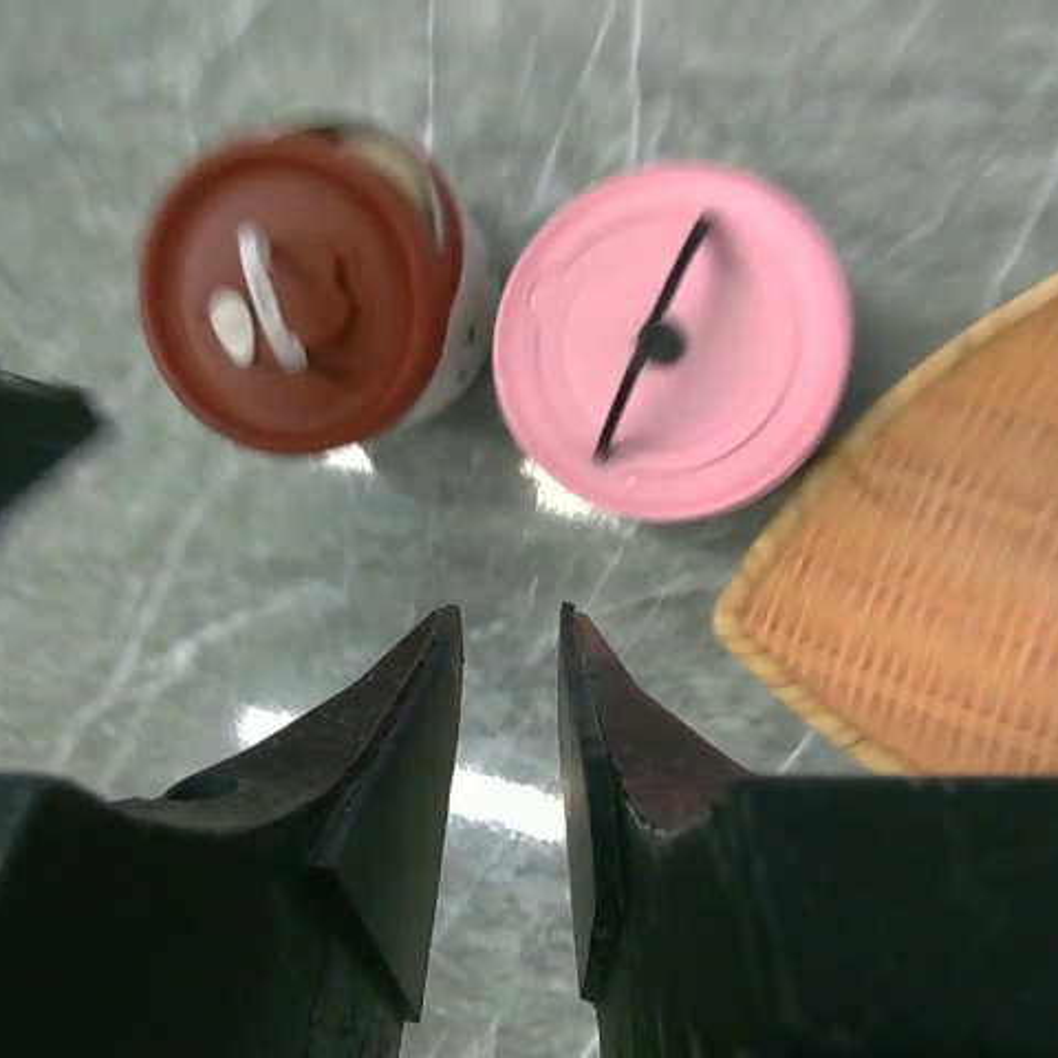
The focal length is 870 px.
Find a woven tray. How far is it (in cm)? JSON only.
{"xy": [984, 594], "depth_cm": 33.0}
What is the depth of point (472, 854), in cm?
38.0
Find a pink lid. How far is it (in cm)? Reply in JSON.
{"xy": [719, 424], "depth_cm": 29.1}
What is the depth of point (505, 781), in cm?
37.8
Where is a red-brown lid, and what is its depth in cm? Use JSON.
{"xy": [355, 270], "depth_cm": 30.3}
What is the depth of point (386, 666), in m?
0.114
